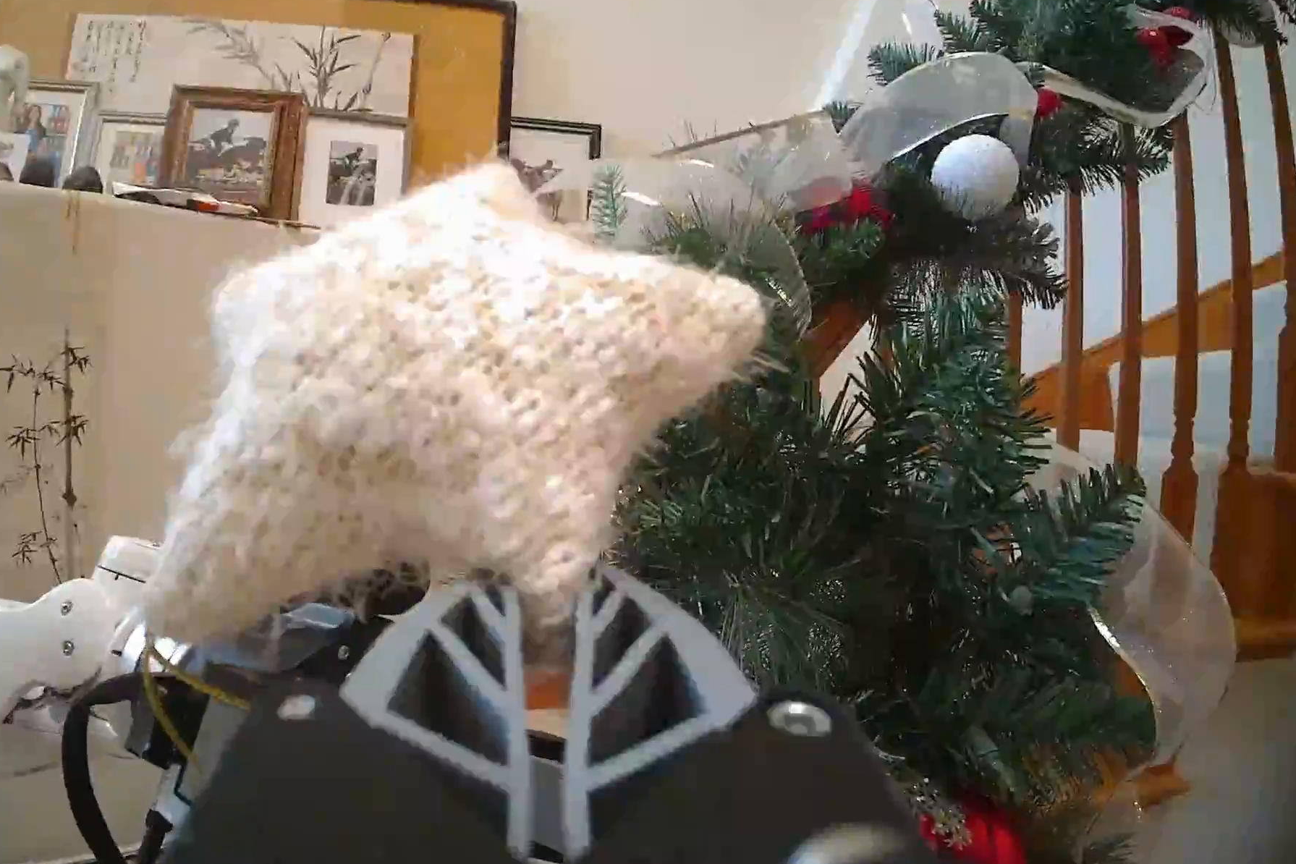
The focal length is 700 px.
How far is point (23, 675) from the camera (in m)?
0.285
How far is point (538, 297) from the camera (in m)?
0.122
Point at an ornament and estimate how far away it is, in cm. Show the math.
Pixel: (972, 171)
Edges: (945, 198), (1010, 150)
Apparent size = sqrt((1010 - 945)^2 + (198 - 150)^2) = 81 px
Actual size: about 6.4 cm
Distance from the camera = focal length * actual size / apparent size = 700 * 6.4 / 81 = 55.3 cm
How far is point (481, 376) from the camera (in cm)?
11.6
